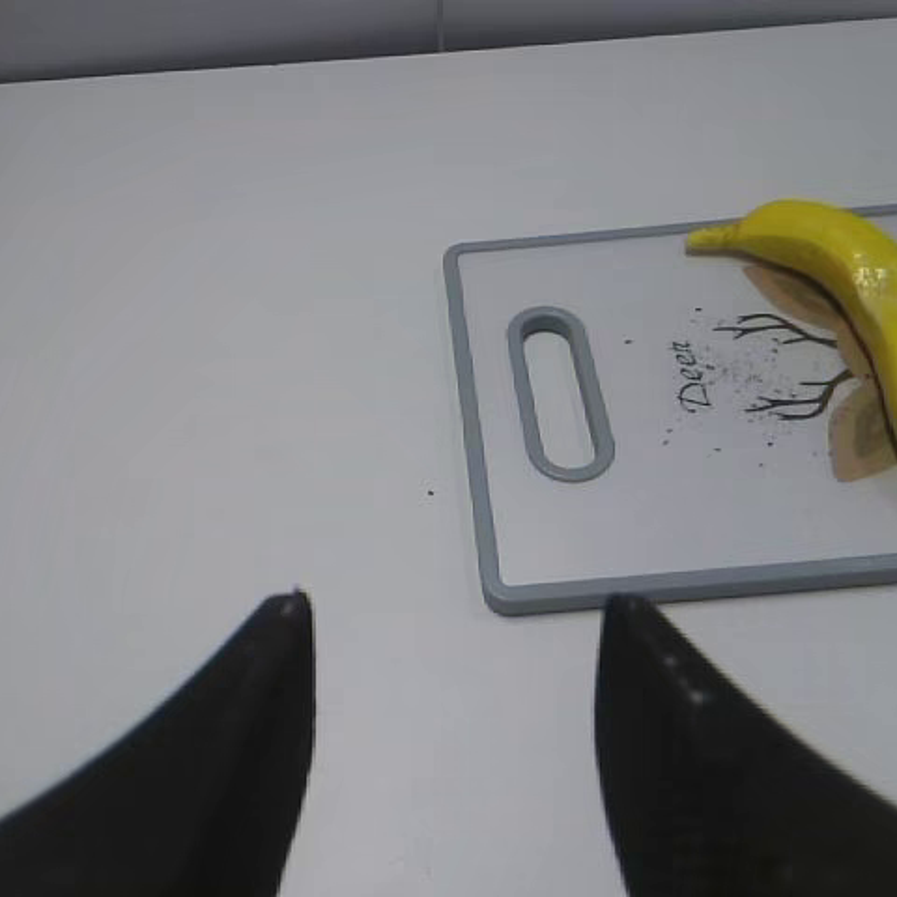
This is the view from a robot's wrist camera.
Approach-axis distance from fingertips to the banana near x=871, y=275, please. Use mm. 334 millimeters
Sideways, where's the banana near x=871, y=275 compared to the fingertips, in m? right 0.201 meters
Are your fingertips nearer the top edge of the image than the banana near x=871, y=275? no
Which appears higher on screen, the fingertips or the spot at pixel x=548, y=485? the spot at pixel x=548, y=485
